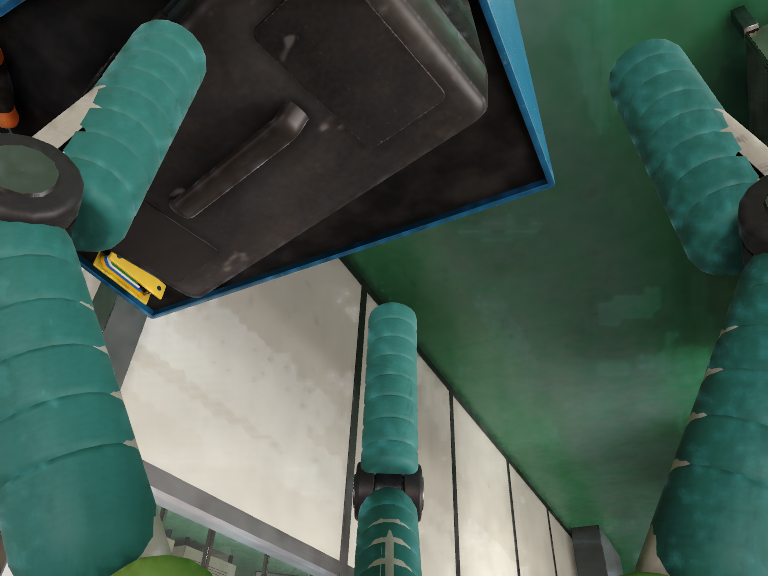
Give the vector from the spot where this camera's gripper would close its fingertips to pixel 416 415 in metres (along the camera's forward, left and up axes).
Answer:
(0.019, -0.004, -0.055)

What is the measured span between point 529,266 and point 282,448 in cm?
121.3

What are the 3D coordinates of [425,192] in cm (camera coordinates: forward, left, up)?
(75.1, -5.4, 12.3)

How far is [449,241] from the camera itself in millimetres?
2189

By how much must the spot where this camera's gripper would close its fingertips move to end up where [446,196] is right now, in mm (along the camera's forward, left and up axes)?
(627, -77, 96)

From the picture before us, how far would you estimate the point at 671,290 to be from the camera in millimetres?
2359

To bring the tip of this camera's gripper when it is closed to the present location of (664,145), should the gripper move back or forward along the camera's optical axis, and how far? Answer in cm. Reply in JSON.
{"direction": "back", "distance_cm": 3.8}

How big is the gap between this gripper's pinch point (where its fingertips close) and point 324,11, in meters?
0.315

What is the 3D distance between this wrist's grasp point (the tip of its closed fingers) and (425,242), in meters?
2.081

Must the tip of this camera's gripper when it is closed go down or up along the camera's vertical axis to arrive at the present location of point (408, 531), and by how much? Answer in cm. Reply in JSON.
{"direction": "down", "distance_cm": 7.5}

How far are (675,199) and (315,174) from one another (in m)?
0.441

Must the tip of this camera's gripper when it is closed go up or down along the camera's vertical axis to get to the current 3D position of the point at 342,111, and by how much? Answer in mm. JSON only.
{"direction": "up", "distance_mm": 114}

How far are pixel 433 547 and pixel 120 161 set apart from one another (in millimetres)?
2459

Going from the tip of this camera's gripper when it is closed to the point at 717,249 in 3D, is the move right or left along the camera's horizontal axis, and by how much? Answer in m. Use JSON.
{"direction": "right", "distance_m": 0.042}

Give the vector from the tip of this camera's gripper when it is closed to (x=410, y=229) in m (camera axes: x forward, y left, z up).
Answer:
(0.664, -0.032, 0.056)

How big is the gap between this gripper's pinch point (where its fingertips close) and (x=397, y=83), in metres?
0.331

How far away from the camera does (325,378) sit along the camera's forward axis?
1.895 meters

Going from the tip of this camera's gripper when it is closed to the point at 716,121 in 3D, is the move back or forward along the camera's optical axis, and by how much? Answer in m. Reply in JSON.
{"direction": "back", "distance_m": 0.041}

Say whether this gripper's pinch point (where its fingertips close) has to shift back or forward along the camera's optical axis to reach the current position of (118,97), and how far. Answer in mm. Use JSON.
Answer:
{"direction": "back", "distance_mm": 41}

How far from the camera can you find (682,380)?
2887 mm
